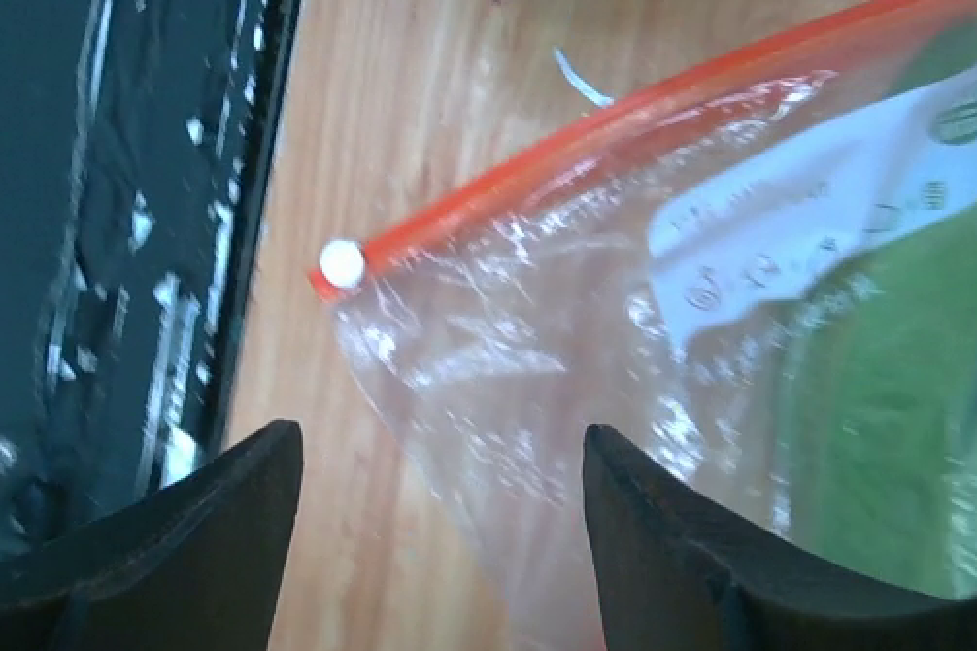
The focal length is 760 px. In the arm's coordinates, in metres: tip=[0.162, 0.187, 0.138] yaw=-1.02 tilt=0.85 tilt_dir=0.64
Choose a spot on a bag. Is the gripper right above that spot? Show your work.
Bag: pixel (803, 263)
Going straight down, the gripper lands at: (489, 393)
Offset right in the image ≈ 0.099 m
Offset up in the image ≈ 0.044 m
Image right, in the arm's axes = (cos(yaw), sin(yaw)) = (cos(-1.02), sin(-1.02)) = (0.523, -0.852)
Image up, in the arm's axes = (-sin(yaw), cos(yaw)) = (0.852, 0.523)
Move = offset right * image right + offset up * image up = 0.099 * (0.523, -0.852) + 0.044 * (0.852, 0.523) = (0.089, -0.061) m
New position = tip + move = (0.162, 0.187) + (0.089, -0.061) = (0.251, 0.126) m
Length of the move = sqrt(0.089^2 + (-0.061)^2) = 0.108 m
Lined up (within 0.02 m)? 0.108 >= 0.02, so no
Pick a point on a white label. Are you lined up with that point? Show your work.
White label: pixel (902, 164)
Going straight down, the gripper lands at: (489, 393)
Offset right in the image ≈ 0.125 m
Offset up in the image ≈ 0.072 m
Image right, in the arm's axes = (cos(yaw), sin(yaw)) = (cos(-1.02), sin(-1.02)) = (0.523, -0.852)
Image up, in the arm's axes = (-sin(yaw), cos(yaw)) = (0.852, 0.523)
Move = offset right * image right + offset up * image up = 0.125 * (0.523, -0.852) + 0.072 * (0.852, 0.523) = (0.127, -0.069) m
New position = tip + move = (0.162, 0.187) + (0.127, -0.069) = (0.289, 0.118) m
Length of the move = sqrt(0.127^2 + (-0.069)^2) = 0.145 m
Lined up (within 0.02 m)? 0.145 >= 0.02, so no
